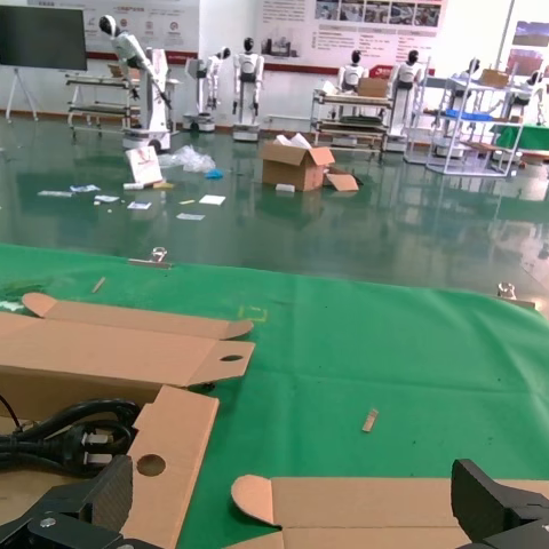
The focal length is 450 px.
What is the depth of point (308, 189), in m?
4.175
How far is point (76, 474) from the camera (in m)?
0.357
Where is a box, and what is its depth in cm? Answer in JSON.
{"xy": [297, 166], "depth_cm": 404.2}
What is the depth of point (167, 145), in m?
5.247
